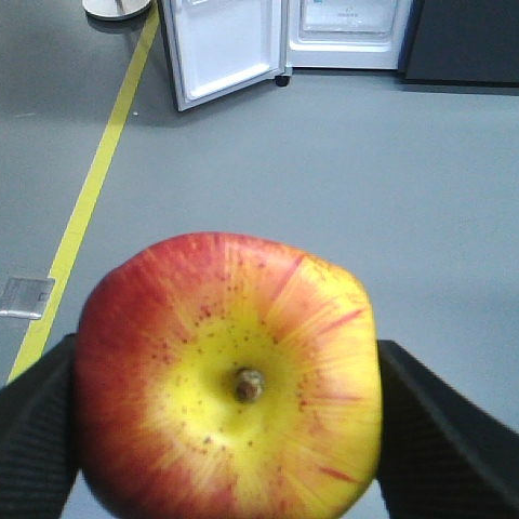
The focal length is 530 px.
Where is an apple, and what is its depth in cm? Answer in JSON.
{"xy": [228, 384], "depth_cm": 9.6}
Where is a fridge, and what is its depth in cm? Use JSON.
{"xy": [226, 45], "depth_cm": 156.0}
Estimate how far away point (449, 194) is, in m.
1.461
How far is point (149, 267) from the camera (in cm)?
11.7
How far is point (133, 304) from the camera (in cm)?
10.5
